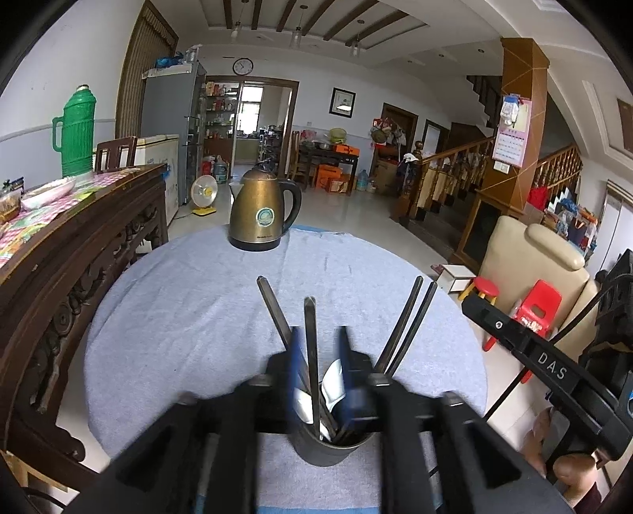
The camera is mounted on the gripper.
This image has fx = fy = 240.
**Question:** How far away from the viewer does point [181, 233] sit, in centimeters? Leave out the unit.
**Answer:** 191.6

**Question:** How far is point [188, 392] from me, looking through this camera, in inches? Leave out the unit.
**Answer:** 10.3

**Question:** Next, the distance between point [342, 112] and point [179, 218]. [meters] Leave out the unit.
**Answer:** 3.550

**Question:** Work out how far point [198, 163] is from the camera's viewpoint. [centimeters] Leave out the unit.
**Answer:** 289.7

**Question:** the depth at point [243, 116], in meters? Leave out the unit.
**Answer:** 3.699

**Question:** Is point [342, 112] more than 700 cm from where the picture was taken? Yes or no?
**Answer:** no

